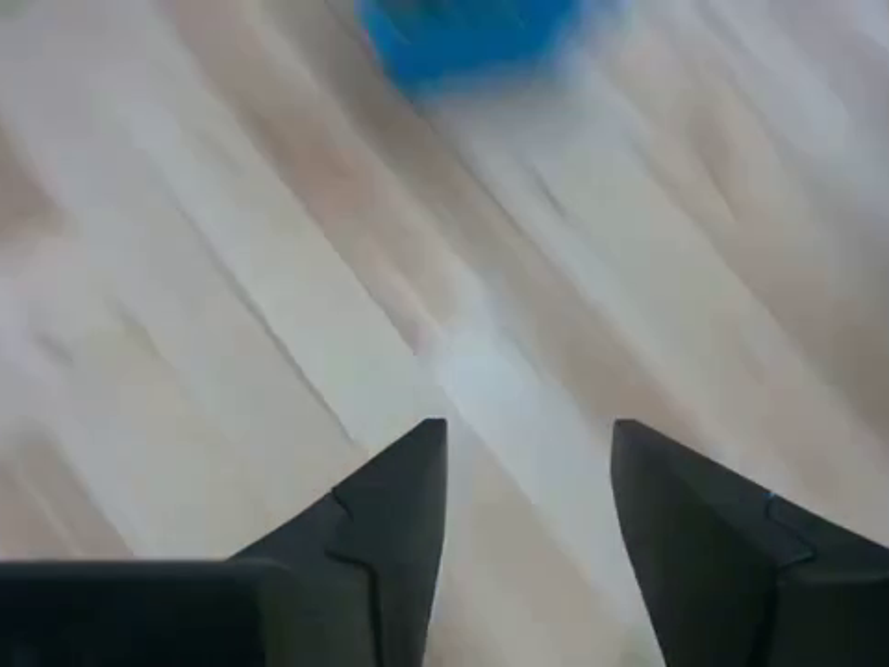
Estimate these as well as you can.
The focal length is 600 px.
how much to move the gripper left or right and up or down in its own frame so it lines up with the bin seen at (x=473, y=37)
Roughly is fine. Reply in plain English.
Go 1 centimeter to the left and 9 centimeters up.
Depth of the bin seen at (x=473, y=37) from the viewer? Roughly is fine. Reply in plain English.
It's roughly 26 centimeters from the lens.
